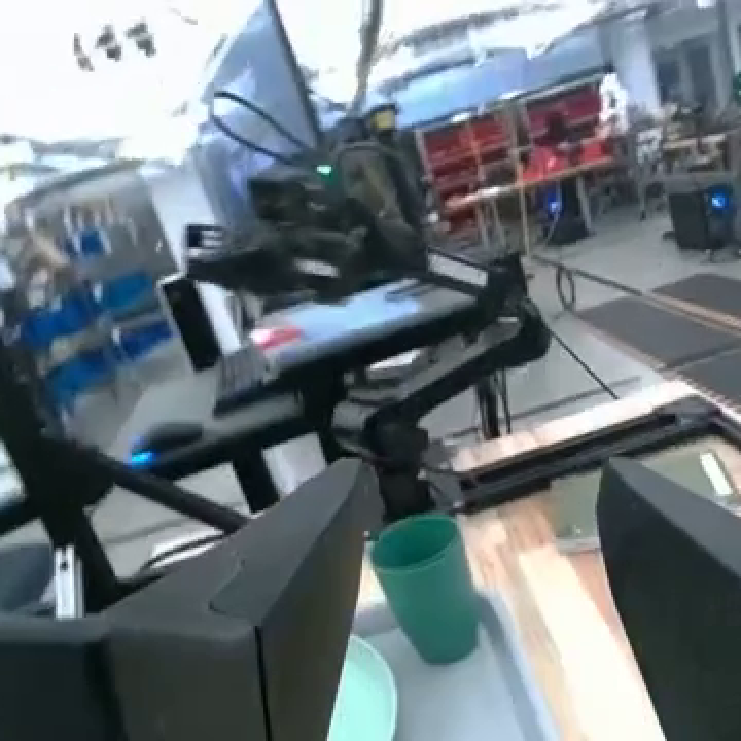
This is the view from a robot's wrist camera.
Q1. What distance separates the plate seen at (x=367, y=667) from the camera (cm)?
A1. 55 cm

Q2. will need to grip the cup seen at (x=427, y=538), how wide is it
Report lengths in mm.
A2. 69 mm

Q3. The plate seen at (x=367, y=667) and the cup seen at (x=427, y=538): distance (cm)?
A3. 12 cm

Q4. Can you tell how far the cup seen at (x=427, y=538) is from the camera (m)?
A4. 0.59 m

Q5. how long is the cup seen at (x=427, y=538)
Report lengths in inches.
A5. 5 in

